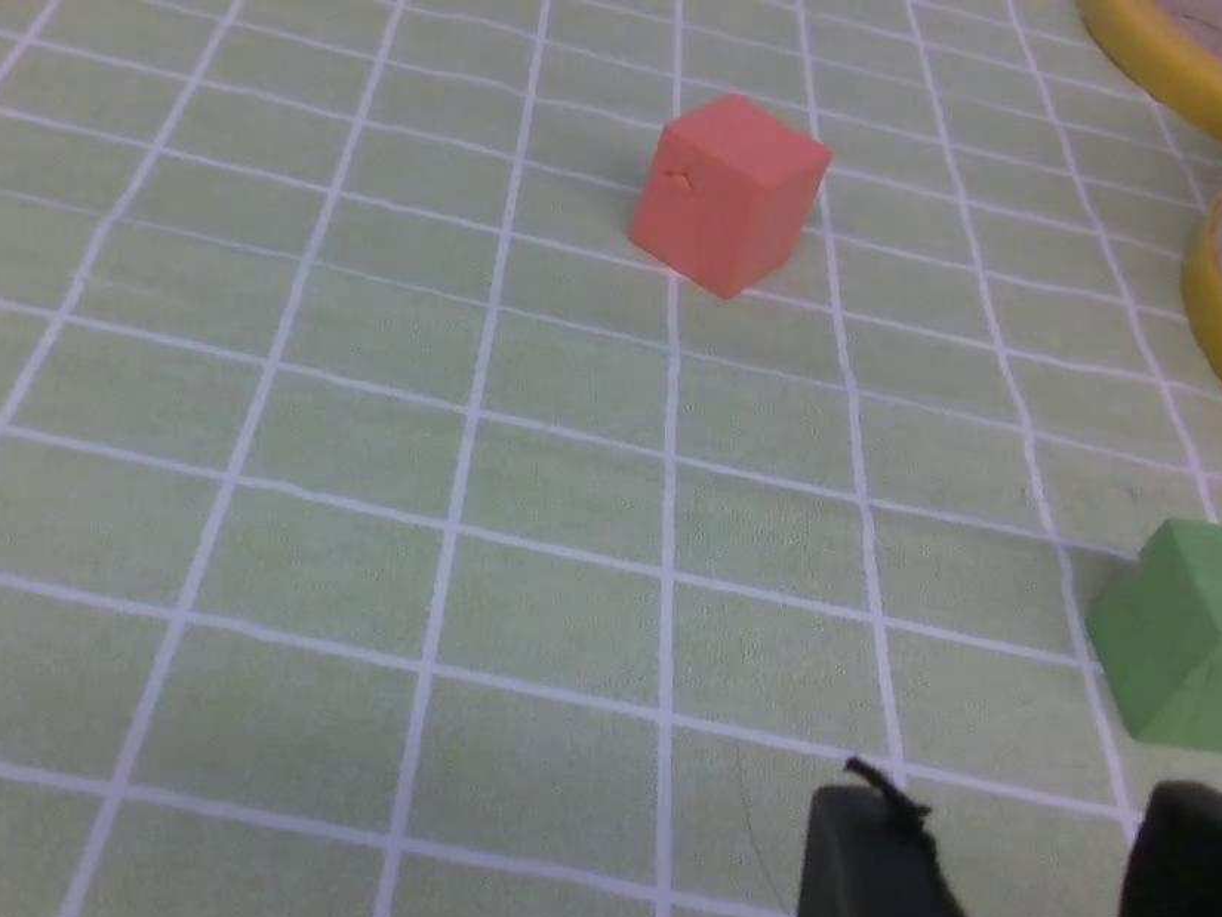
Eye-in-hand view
Ignore everything else; how wide is the red block at <738, 168> in millimeters? About 49 millimeters
